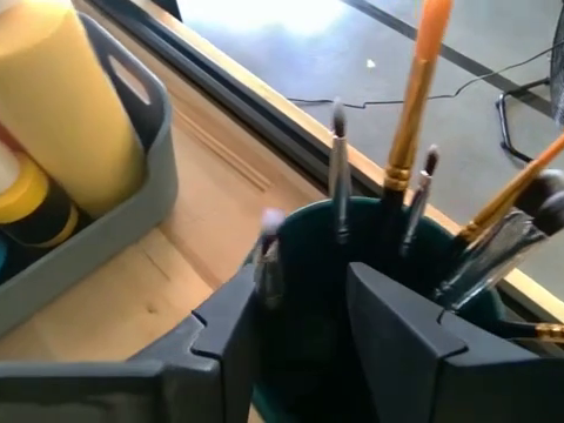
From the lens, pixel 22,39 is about 129 millimetres away.
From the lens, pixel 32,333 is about 214 millimetres away.
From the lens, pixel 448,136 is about 1395 millimetres away.
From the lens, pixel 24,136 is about 161 millimetres away.
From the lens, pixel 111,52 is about 225 millimetres away.
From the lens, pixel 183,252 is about 240 millimetres away.
